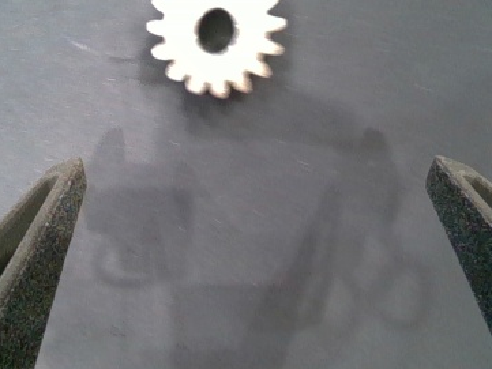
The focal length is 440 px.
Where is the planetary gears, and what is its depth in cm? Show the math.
Pixel: (218, 29)
Edges: (149, 22), (268, 33)
Apparent span = √((268 - 149)² + (33 - 22)²) = 120 px
Physical span ≈ 4.0 cm
Depth = focal length · physical span / apparent span = 440 · 4.0 / 120 = 14.7 cm
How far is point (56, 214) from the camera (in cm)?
10.2
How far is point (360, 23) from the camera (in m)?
0.166
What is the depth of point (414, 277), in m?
0.205
